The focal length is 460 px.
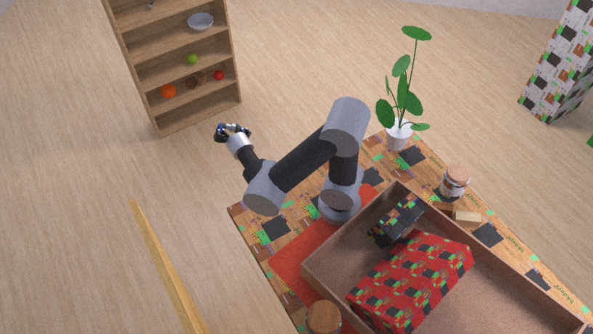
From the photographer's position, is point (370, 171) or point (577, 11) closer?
point (370, 171)

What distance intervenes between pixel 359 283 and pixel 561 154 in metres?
1.937

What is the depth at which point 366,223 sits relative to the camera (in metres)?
1.372

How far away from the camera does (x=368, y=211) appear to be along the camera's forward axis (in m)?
1.363

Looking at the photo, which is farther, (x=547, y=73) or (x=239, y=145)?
(x=547, y=73)

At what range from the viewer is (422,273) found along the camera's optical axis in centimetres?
114.5

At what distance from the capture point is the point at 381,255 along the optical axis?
1.309m

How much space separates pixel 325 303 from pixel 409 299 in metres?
0.201

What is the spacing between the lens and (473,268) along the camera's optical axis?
4.208ft

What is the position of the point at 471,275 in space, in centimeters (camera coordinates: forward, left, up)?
(127.0, -48.5, -30.1)

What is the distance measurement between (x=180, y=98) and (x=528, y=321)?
204.9cm

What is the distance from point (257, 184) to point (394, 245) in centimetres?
46.6

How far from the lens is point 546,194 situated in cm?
242.1

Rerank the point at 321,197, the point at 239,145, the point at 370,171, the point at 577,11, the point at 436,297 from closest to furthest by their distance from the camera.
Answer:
the point at 436,297 → the point at 239,145 → the point at 321,197 → the point at 370,171 → the point at 577,11

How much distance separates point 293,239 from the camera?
134.8 cm

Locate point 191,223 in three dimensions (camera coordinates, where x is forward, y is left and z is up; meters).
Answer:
(2.352, 0.542, -0.289)

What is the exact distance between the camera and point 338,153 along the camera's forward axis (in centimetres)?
110.9
